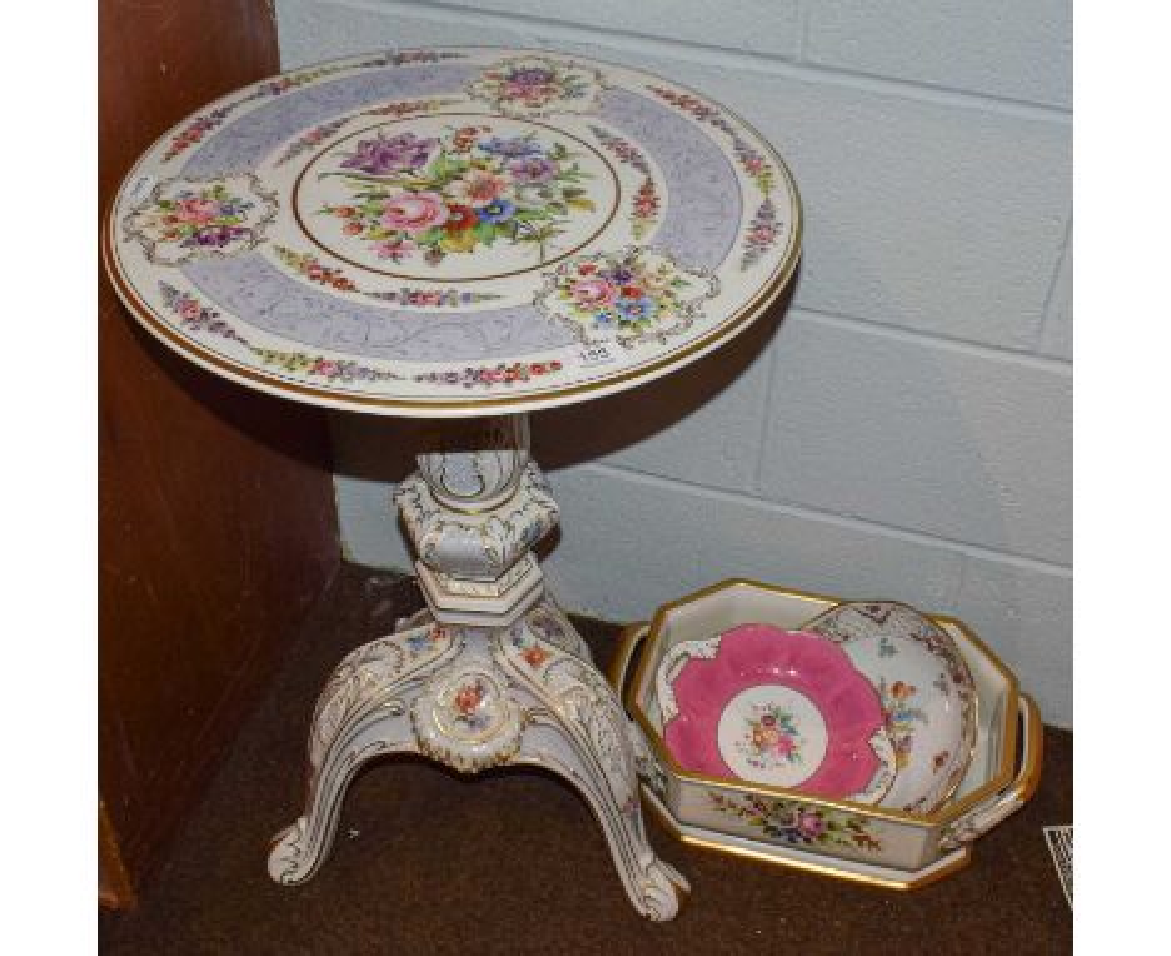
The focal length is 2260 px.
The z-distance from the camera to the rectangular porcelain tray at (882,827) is 210 centimeters.
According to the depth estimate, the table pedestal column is 203 centimeters from the camera.
